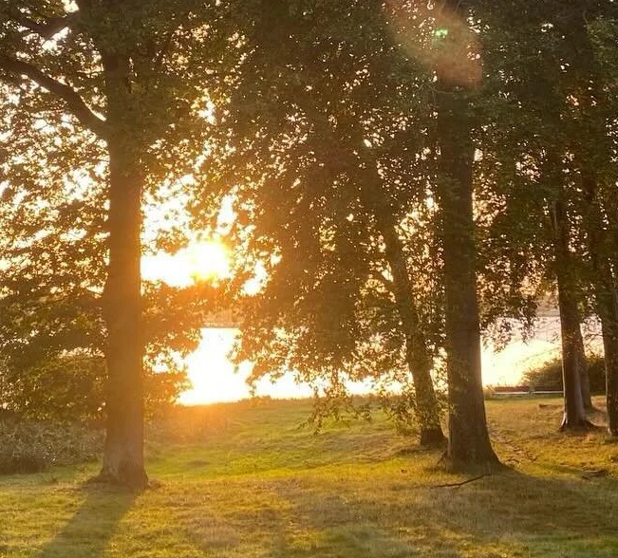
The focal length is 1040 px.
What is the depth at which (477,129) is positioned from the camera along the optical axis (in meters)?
16.7

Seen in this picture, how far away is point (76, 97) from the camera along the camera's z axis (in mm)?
21676

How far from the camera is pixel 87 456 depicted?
1318 inches

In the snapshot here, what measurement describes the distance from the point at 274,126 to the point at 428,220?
10.5ft

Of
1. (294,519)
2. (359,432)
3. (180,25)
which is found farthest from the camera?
(359,432)

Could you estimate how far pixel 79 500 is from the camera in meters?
20.1

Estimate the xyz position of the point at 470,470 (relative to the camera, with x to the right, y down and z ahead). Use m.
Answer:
(3.25, 3.79, 21.39)

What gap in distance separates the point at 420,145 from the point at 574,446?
470 inches

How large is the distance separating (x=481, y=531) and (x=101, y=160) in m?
12.5

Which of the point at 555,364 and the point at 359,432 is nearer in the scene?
the point at 359,432

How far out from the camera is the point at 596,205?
18.9 m

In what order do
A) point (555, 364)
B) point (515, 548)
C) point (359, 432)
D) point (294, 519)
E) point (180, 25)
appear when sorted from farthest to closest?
point (555, 364) > point (359, 432) > point (180, 25) > point (294, 519) > point (515, 548)

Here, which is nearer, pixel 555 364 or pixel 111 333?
pixel 111 333

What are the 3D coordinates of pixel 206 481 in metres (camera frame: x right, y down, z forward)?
(-2.32, 4.55, 24.41)

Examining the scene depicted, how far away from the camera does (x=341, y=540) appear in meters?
14.9

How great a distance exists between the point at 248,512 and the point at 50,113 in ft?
33.9

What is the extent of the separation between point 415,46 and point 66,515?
974cm

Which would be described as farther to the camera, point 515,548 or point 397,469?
point 397,469

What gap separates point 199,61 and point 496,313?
320 inches

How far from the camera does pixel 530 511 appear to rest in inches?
654

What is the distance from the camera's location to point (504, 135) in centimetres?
1639

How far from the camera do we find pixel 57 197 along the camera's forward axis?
23377 millimetres

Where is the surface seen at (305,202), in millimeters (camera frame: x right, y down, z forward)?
(-65, -1359, 18292)
